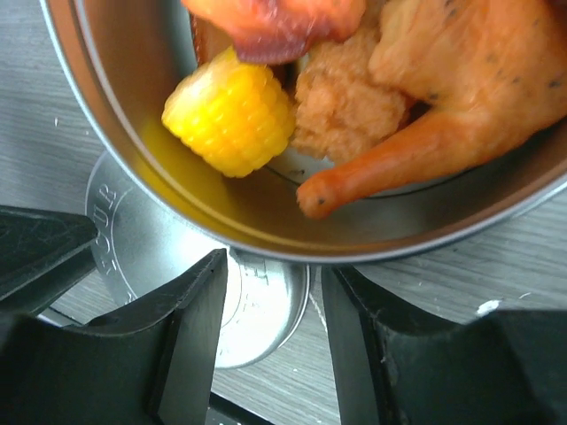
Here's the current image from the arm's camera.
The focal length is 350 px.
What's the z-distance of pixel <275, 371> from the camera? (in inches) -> Somewhere near 7 in.
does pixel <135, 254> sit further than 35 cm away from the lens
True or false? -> False
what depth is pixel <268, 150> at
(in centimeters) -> The camera is 11 cm from pixel <268, 150>.
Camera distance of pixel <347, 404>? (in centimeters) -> The camera is 9 cm from pixel <347, 404>.
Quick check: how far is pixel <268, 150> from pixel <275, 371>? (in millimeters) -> Estimated: 131 mm.
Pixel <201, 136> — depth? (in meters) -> About 0.10 m from the camera.
